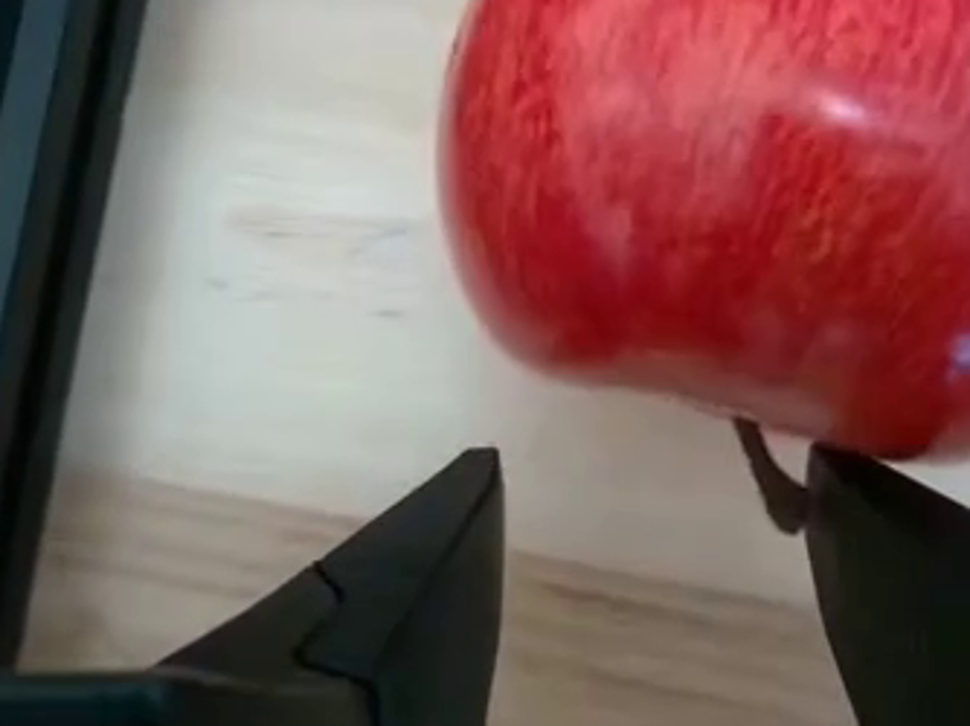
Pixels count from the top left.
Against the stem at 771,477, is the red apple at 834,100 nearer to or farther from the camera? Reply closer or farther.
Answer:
Closer
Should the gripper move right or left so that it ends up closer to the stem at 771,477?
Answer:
Right
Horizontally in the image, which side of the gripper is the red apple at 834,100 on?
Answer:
Right
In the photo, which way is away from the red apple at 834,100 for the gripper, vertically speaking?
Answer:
Down
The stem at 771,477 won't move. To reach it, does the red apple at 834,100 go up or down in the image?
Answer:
Down
